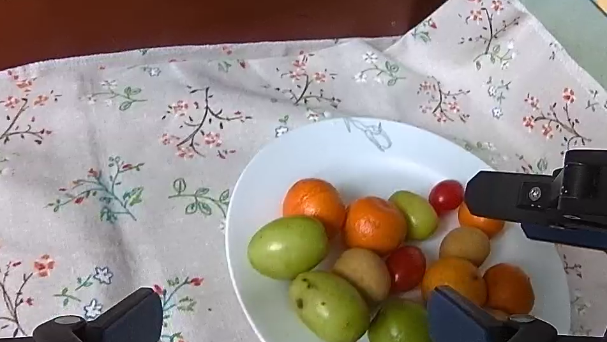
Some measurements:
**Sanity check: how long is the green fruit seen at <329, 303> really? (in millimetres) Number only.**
37

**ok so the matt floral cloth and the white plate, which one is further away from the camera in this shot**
white plate

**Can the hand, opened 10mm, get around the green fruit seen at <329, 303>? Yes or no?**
No.

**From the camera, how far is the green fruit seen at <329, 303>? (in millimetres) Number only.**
193

